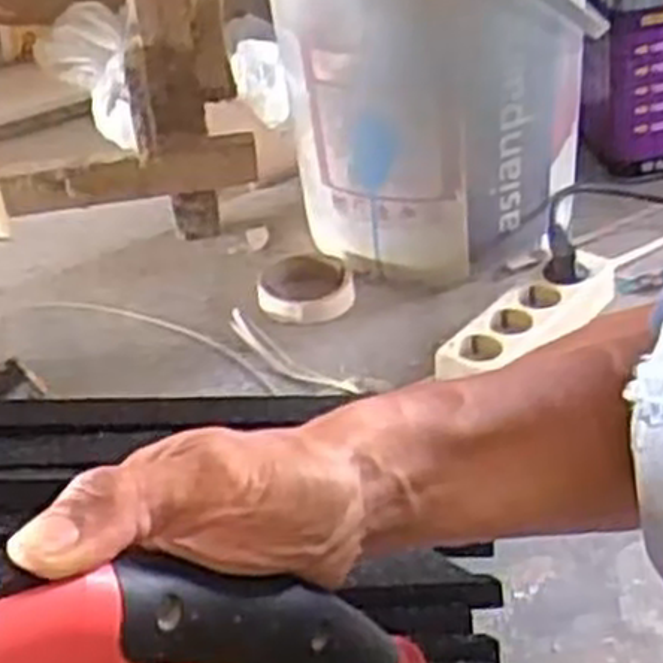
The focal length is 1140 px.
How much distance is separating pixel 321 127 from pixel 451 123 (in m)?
0.125

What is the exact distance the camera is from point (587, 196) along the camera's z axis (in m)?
1.098

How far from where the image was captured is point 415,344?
100.0 centimetres

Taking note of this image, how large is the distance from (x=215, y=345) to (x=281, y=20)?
291 millimetres

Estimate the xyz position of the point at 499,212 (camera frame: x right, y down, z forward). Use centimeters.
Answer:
(14.9, -10.6, 102.5)

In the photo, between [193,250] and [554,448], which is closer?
[554,448]

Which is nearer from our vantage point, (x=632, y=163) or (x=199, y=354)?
(x=199, y=354)

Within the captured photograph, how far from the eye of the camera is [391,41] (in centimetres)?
91.1

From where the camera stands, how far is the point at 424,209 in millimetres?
1009

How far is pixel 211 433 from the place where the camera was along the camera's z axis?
346 millimetres

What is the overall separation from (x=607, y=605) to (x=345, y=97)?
47.1 centimetres

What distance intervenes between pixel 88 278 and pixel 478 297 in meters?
0.391

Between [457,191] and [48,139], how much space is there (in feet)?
2.082

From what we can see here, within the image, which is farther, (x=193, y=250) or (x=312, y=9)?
(x=193, y=250)

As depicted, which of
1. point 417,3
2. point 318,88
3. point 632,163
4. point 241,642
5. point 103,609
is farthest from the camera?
point 632,163

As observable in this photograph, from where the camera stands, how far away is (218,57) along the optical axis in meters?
1.078

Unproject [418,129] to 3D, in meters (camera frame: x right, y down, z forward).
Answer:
(0.073, -0.170, 0.960)

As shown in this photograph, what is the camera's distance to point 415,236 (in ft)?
3.371

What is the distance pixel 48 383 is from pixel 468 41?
1.467 feet

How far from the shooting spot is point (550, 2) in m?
0.933

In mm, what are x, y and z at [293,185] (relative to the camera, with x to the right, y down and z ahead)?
(-41, -158, 1233)

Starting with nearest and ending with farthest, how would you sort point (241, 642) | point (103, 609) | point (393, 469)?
point (103, 609)
point (241, 642)
point (393, 469)

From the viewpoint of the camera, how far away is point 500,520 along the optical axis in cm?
41.7
